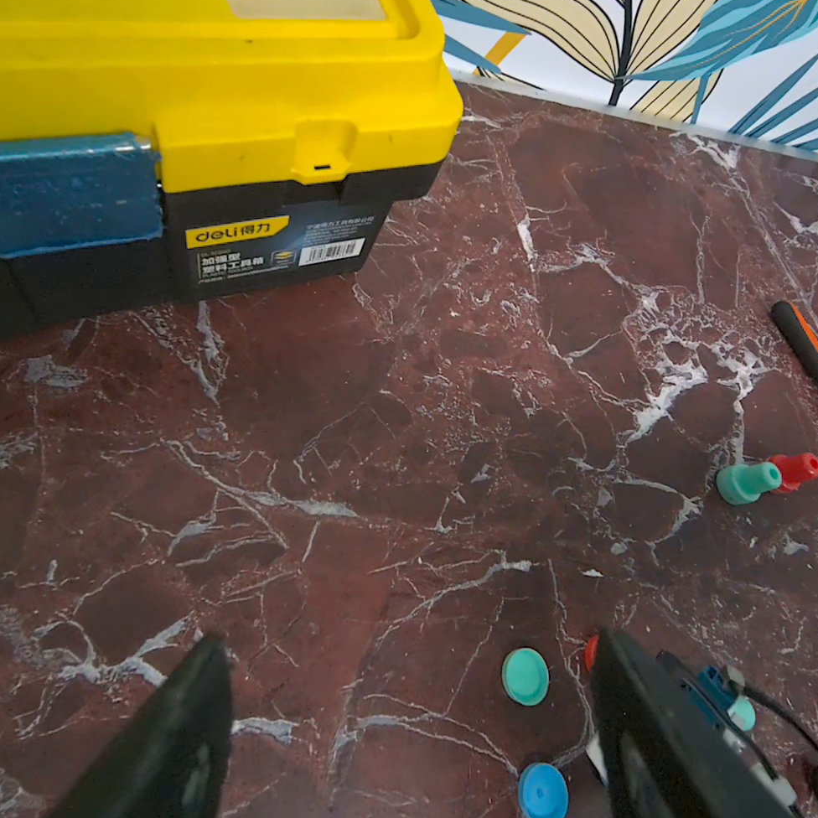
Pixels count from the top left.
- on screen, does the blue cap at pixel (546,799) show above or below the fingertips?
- below
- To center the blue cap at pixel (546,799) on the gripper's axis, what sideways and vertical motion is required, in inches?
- right 2.8 in, down 10.2 in
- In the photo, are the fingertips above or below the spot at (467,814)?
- above
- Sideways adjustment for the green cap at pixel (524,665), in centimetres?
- right 6.4 cm
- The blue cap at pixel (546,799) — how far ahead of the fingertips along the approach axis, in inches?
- 4.0 in
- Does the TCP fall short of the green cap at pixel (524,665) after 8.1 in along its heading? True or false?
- false
